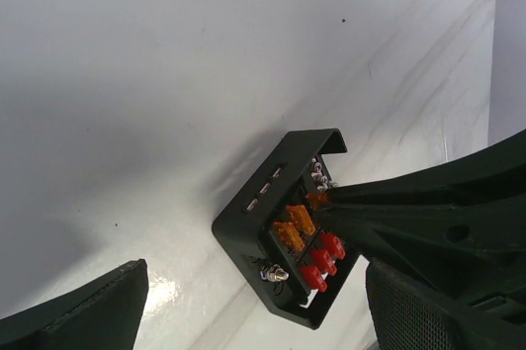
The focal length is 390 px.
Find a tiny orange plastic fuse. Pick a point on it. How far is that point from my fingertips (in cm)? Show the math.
Where the fingertips would meet: at (240, 264), depth ≈ 15.0 cm
Tiny orange plastic fuse: at (299, 214), depth ≈ 20.0 cm
Ahead = object depth − fingertip depth = 20.0 − 15.0 = 5.0 cm
Right of the fingertips ≈ 2.8 cm
Down from the fingertips ≈ -2.0 cm
Total distance = √(ahead² + right² + down²) = √(5.0² + 2.8² + (-2.0)²) = 6.1 cm
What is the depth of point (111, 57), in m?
0.151
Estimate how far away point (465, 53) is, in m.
0.449
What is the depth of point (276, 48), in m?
0.218
